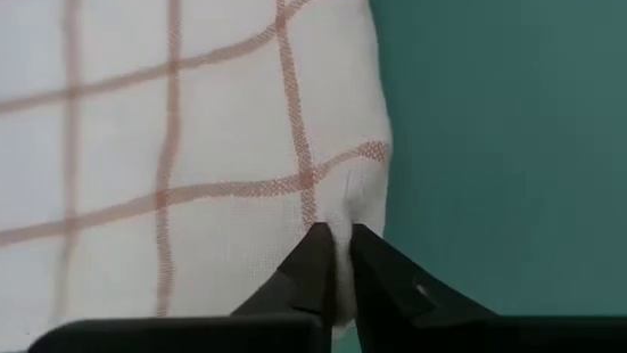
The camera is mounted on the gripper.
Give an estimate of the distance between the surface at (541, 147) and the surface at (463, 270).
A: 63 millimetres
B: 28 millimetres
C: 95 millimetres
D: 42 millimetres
A
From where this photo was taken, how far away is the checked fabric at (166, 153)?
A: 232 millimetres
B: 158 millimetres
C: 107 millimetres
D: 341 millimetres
B
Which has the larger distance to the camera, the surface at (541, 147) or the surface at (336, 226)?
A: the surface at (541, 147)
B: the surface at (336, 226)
A
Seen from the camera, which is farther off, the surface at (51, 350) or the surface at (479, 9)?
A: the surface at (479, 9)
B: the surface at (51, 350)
A
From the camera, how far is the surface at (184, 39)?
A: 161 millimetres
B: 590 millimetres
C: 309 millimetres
A
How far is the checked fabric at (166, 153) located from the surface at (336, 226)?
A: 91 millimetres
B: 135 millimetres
A
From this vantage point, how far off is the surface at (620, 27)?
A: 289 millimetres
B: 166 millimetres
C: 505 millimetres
B
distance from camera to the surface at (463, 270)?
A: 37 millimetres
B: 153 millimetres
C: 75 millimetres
B
